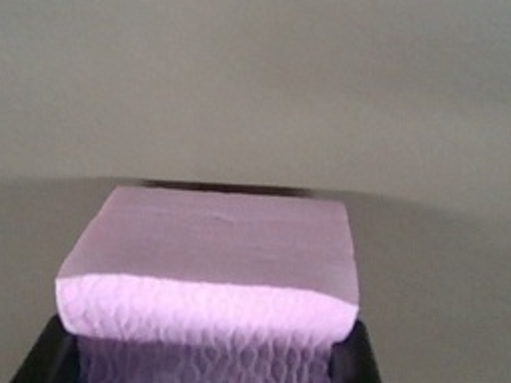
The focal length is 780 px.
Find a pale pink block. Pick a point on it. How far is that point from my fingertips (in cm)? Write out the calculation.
Where the fingertips would meet: at (206, 382), depth ≈ 16.4 cm
Pale pink block: at (205, 301), depth ≈ 14.1 cm
Ahead = object depth − fingertip depth = 14.1 − 16.4 = -2.3 cm
Right of the fingertips ≈ 0.1 cm
Down from the fingertips ≈ -2.4 cm
Distance = √(ahead² + right² + down²) = √((-2.3)² + 0.1² + (-2.4)²) = 3.3 cm
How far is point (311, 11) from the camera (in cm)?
20.7
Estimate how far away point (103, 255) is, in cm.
15.0
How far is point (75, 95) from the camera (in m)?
0.210
